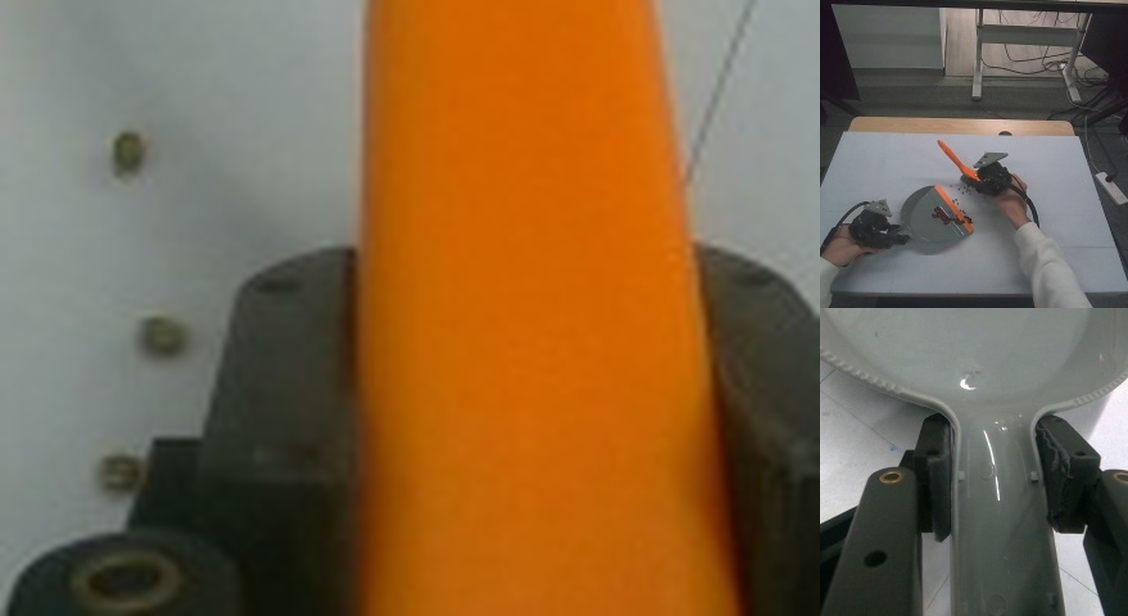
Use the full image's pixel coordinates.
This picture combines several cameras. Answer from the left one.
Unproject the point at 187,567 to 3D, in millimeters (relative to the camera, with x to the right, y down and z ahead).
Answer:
(-12, 14, 73)

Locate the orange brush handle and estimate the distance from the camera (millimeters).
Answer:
(530, 314), 90 millimeters

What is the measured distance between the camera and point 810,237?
0.178 m

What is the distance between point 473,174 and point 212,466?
3.0 cm

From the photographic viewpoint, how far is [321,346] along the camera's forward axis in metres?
0.094

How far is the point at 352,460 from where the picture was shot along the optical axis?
0.081 meters

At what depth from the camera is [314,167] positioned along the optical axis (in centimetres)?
17.2

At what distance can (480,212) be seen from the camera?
3.71 inches

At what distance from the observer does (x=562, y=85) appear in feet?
0.331

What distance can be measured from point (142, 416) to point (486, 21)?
6.8 cm

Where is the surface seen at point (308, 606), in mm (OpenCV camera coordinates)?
(-6, 17, 78)

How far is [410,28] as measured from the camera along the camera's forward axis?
0.359 ft

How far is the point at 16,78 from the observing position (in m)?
0.173

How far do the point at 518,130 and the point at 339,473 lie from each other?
32 mm

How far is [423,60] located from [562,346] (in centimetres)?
2.9
